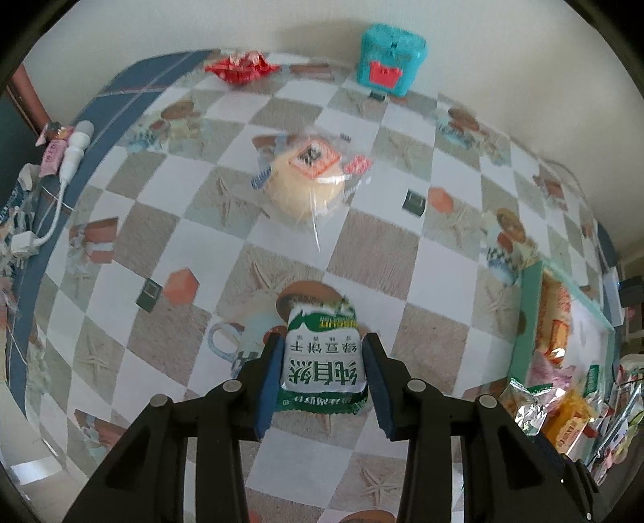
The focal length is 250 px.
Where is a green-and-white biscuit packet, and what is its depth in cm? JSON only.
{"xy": [323, 371], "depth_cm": 10.1}
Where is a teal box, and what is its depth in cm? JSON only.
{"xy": [383, 71], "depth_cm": 22.2}
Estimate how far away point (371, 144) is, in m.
0.224
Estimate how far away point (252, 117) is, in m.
0.223
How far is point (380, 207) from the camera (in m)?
0.203
